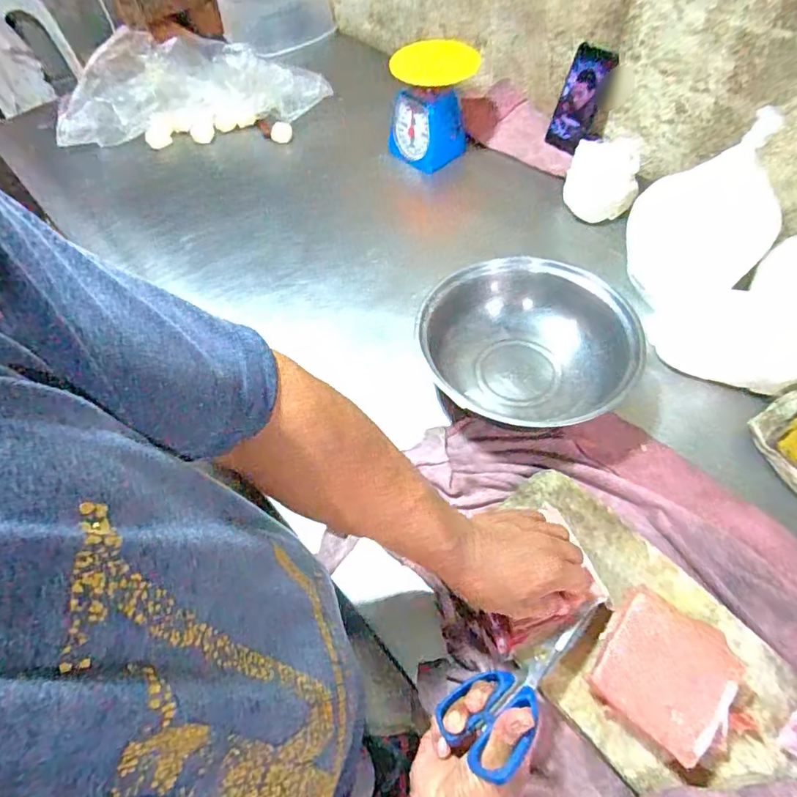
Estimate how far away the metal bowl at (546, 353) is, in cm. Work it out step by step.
Edges: (418, 341), (645, 341)
Physical span across the line of sight ≈ 30.8 cm
Span in pixels = 645 − 418 = 227 px
Focal length ≈ 510 px
Depth = focal length × physical span ÷ span in pixels = 510 × 30.8 ÷ 227 = 69.2 cm
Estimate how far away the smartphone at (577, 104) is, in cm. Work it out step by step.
Edges: (601, 47), (560, 150)
Physical span across the line of sight ≈ 20.1 cm
Span in pixels = √((601 − 560)² + (150 − 47)²) = 111 px
Depth = focal length × physical span ÷ span in pixels = 510 × 20.1 ÷ 111 = 92.4 cm
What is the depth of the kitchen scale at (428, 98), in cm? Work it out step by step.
Edges: (433, 38), (432, 173)
Physical span across the line of sight ≈ 25.3 cm
Span in pixels = √((433 − 432)² + (173 − 38)²) = 135 px
Depth = focal length × physical span ÷ span in pixels = 510 × 25.3 ÷ 135 = 95.6 cm
